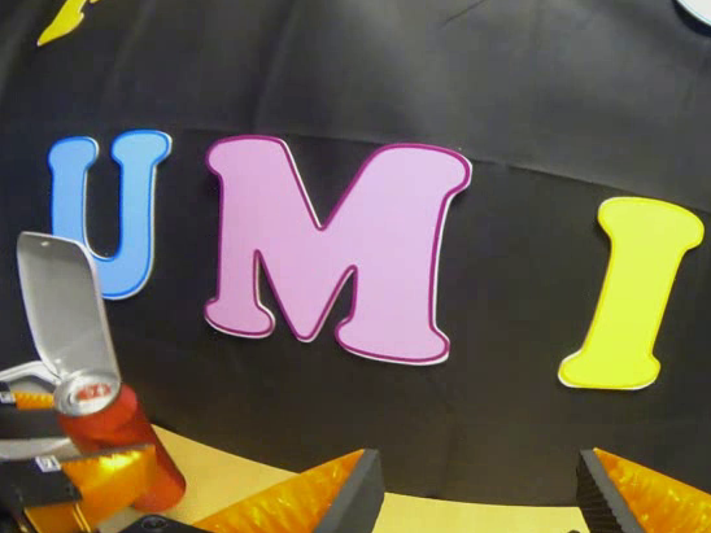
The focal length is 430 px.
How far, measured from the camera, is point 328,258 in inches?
20.93

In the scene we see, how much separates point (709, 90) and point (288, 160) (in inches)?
23.60

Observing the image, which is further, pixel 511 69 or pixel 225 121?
pixel 225 121

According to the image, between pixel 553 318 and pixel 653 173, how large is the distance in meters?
0.260

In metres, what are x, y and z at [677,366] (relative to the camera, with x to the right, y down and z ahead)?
(0.460, 0.169, 0.450)

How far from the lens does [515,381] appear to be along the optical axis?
0.514m

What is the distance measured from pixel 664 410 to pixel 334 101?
0.703 meters

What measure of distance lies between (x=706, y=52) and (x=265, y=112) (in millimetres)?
644

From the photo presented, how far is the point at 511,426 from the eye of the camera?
53.1cm

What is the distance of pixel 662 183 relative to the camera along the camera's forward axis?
1.360ft

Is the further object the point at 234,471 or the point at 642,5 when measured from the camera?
the point at 234,471

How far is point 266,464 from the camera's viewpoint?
0.683 m

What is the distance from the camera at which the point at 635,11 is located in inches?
14.91

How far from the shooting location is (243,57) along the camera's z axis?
516mm

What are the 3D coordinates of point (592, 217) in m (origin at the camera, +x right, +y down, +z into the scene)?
(0.288, -0.073, 0.445)

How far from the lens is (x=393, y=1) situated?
0.460 m

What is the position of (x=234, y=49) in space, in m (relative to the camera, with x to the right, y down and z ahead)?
(-0.205, -0.355, 0.518)

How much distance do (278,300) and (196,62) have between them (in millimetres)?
430

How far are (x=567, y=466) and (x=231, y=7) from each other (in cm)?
99.2

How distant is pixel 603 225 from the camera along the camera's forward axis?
441 millimetres

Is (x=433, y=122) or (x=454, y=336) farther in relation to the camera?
(x=454, y=336)
